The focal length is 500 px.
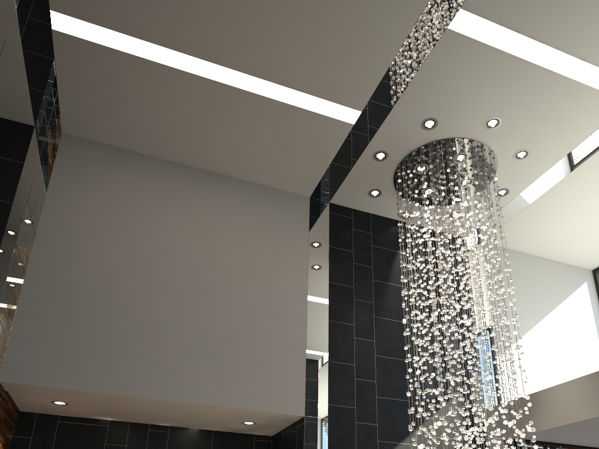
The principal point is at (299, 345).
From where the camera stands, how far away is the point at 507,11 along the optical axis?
458 cm

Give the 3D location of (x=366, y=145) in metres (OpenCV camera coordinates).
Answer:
(0.82, -2.44, 6.14)

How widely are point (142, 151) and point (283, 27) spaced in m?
2.46

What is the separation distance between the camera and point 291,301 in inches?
252

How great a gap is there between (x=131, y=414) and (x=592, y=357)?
6.94m

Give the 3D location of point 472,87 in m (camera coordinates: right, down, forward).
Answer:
(1.84, -2.73, 5.34)

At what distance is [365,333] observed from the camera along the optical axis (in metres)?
6.63

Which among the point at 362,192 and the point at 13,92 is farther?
the point at 362,192

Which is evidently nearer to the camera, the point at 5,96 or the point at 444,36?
the point at 444,36

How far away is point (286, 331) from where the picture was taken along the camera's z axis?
6230 mm

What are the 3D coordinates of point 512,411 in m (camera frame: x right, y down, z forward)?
(2.12, 0.65, 5.02)

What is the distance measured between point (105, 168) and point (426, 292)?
4.21 metres

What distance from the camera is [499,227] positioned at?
245 inches

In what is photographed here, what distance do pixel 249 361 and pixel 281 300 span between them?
0.94 m

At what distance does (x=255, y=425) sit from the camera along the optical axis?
648 cm

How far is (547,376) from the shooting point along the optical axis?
24.6 ft

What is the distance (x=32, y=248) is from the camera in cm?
550

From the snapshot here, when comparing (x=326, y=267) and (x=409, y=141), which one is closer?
(x=409, y=141)

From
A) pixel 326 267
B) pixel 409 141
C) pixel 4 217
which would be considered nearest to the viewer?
pixel 4 217

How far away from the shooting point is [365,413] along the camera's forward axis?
623cm

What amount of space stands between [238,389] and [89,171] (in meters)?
3.19

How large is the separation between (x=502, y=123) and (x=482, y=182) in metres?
0.66

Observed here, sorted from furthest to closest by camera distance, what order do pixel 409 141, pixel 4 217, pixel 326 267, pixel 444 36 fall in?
pixel 326 267
pixel 409 141
pixel 4 217
pixel 444 36
